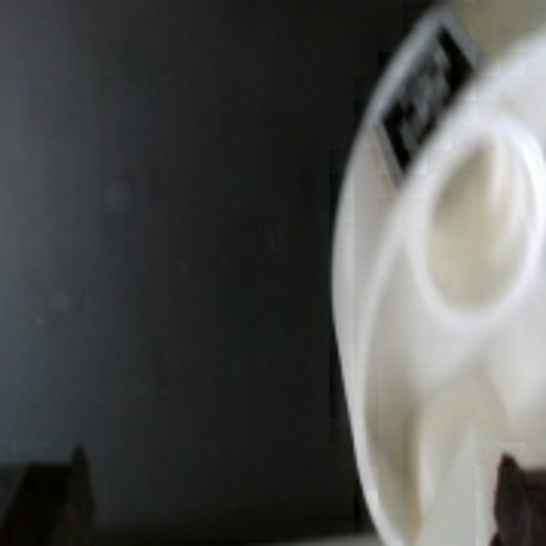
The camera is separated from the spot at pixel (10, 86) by 12.8 centimeters.
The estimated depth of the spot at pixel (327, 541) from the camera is 18.4 centimeters.
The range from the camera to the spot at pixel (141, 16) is 12.5 centimeters.
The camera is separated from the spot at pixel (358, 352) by 12.4 centimeters.
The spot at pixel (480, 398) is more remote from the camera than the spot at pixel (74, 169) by 2.0 centimeters.
